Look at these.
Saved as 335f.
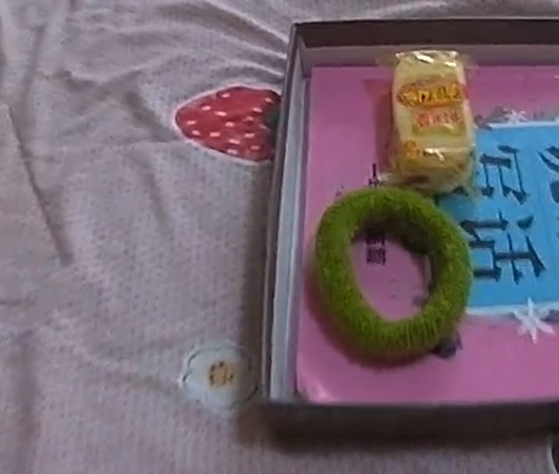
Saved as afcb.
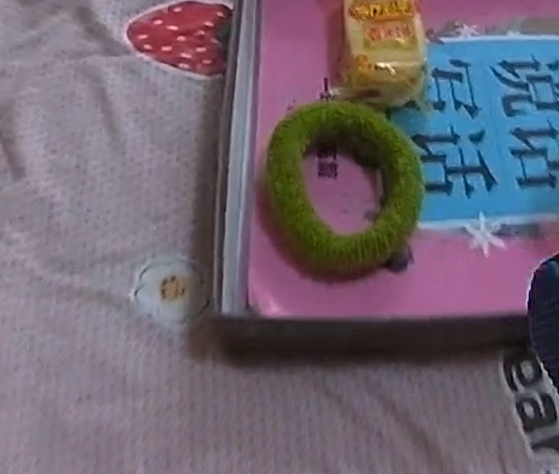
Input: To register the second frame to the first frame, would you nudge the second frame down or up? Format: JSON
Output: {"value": "down"}
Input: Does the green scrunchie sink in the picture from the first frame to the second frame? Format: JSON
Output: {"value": "no"}
